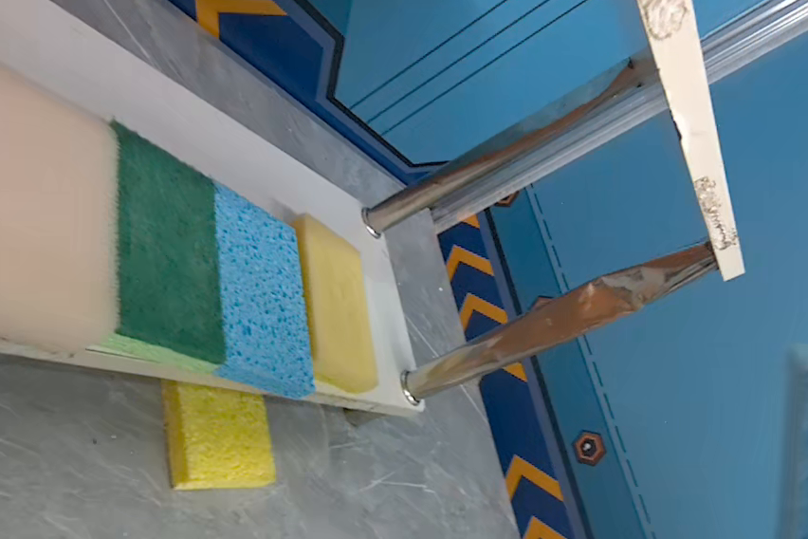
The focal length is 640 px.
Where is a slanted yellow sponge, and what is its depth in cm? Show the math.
Pixel: (328, 257)
Endpoints: (325, 225), (348, 391)
Size in the image = √((348 − 325)² + (391 − 225)²) = 168 px
Real size ≈ 12.1 cm
Distance = focal length × real size ÷ size in the image = 640 × 12.1 ÷ 168 = 46.1 cm
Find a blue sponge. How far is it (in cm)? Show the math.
Pixel: (259, 250)
Endpoints: (263, 211), (265, 391)
Size in the image = √((265 − 263)² + (391 − 211)²) = 180 px
Real size ≈ 12.0 cm
Distance = focal length × real size ÷ size in the image = 640 × 12.0 ÷ 180 = 42.7 cm
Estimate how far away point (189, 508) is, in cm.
39.5
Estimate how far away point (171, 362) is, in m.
0.335
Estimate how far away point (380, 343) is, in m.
0.547
